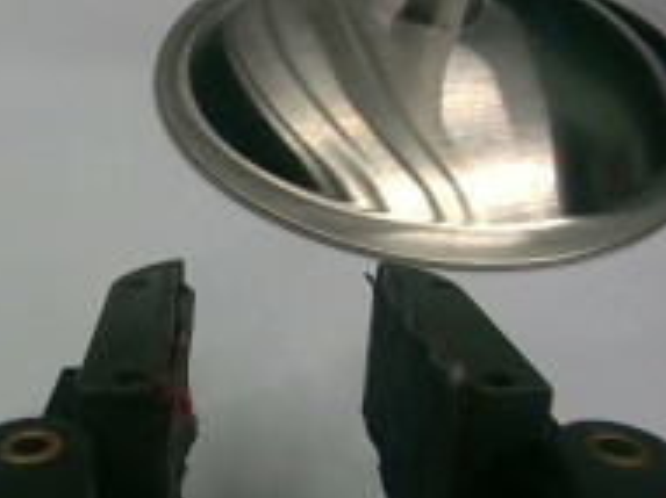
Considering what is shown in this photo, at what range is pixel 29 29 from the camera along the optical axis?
221 mm

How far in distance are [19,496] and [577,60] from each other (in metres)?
0.20

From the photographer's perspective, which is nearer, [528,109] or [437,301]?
[437,301]

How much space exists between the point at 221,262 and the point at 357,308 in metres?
0.03

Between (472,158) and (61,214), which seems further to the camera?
(472,158)

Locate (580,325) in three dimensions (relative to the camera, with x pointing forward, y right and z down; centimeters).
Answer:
(16.1, 4.9, 1.6)

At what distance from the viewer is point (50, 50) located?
21.4cm

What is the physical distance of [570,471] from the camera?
0.07 m

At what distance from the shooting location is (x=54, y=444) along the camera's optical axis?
66 mm

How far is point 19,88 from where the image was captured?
20.1cm

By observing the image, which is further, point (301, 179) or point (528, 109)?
point (528, 109)

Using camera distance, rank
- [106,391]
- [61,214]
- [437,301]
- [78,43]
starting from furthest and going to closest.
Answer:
[78,43], [61,214], [437,301], [106,391]

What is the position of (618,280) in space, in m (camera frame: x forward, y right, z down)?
(0.171, 0.059, 0.007)

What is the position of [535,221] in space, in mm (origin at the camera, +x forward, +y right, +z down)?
(177, 44, -6)

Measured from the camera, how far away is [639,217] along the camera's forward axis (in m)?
0.18

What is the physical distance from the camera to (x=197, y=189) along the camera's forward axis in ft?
0.58

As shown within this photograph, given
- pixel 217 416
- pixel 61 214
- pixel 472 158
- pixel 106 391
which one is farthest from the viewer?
pixel 472 158

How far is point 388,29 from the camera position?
0.729 feet

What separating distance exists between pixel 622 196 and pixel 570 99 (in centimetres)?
3.5

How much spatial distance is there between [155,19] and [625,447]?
0.648 feet

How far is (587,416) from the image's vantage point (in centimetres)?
14.5

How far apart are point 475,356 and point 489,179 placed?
0.364 feet

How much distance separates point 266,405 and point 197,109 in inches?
3.44
